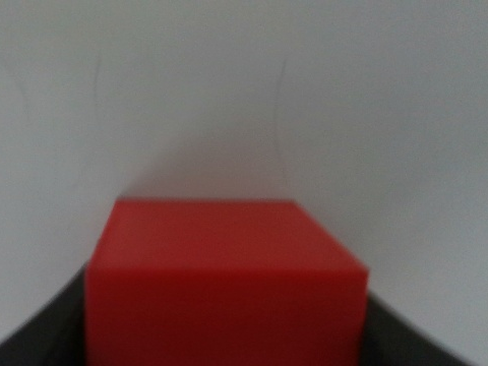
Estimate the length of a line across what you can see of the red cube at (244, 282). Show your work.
Actual span ≈ 5.4 cm
Edge pixels: (85, 282), (366, 282)
Span in pixels = 366 - 85 = 281 px
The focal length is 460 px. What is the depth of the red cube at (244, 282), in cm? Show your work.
Distance = focal length × actual span / span in pixels = 460 × 5.4 / 281 = 8.8 cm
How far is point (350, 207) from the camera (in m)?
0.14
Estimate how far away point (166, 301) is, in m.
0.09
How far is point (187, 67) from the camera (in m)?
0.13
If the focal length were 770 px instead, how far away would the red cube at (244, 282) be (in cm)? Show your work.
Distance = focal length × actual span / span in pixels = 770 × 5.4 / 281 = 14.8 cm
